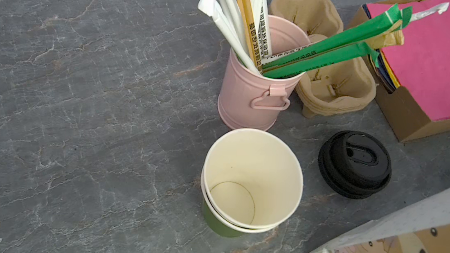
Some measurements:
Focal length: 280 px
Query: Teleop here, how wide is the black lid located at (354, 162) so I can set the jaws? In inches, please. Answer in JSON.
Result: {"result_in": 3}
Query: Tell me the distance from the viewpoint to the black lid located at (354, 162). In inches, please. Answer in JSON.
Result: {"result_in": 14}
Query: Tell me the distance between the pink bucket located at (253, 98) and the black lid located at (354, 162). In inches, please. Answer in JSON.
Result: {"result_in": 6}
